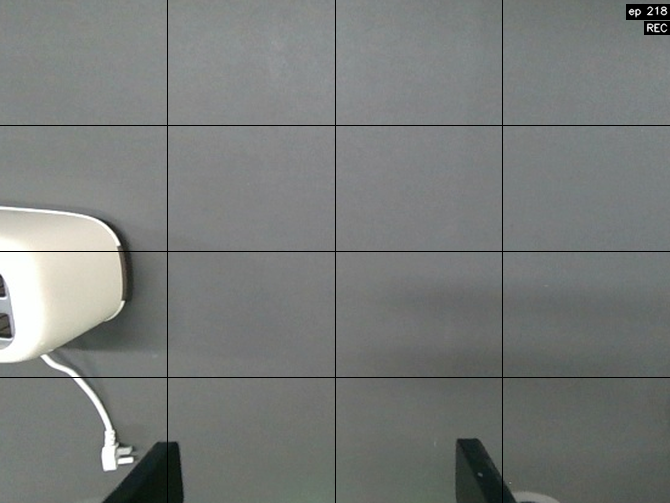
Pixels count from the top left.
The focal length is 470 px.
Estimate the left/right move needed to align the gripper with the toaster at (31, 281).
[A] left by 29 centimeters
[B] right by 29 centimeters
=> [A]
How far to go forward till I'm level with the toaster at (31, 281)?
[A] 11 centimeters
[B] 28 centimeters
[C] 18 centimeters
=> [B]
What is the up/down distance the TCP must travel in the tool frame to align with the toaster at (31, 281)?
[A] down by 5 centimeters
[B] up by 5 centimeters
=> [B]
